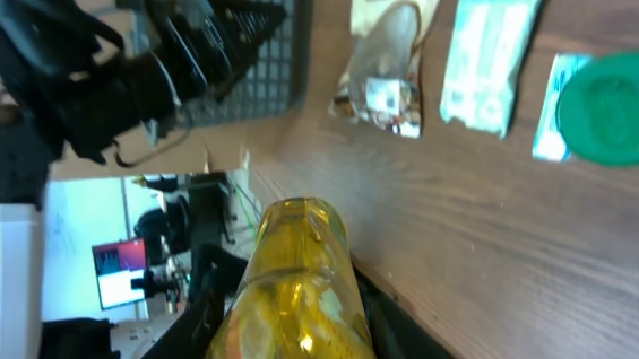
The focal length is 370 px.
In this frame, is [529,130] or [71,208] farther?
[71,208]

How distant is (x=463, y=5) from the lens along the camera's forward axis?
356 millimetres

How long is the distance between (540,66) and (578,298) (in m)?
0.203

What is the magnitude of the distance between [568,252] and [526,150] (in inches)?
3.75

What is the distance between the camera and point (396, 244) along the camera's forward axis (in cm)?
51.1

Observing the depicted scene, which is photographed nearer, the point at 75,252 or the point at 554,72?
the point at 554,72

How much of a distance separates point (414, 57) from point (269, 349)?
41.4 centimetres

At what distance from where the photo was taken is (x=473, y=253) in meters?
0.405

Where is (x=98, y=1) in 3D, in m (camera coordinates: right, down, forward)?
(-0.420, -0.339, 0.677)

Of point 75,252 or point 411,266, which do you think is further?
point 75,252

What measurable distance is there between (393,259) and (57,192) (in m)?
3.881

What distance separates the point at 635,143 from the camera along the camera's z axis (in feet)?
0.682

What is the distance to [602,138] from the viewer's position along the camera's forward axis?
0.723 ft

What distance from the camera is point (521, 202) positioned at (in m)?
0.352

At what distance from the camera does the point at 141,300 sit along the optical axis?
8.424 feet

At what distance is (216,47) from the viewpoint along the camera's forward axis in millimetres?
298

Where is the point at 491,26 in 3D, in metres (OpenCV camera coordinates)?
(0.155, -0.138, 0.334)
